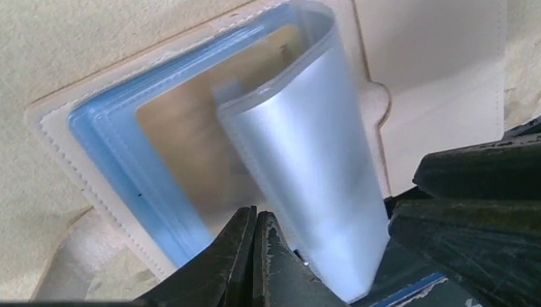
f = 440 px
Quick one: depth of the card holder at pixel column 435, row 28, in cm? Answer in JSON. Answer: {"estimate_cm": 15.3}
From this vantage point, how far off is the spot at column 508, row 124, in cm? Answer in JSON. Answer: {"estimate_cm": 20.2}
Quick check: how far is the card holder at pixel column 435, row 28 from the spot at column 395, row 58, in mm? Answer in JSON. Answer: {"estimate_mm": 17}
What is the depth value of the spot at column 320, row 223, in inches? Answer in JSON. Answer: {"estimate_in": 5.7}
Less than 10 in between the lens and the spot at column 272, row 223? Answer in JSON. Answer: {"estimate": true}
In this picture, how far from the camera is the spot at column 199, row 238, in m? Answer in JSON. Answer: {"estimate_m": 0.162}
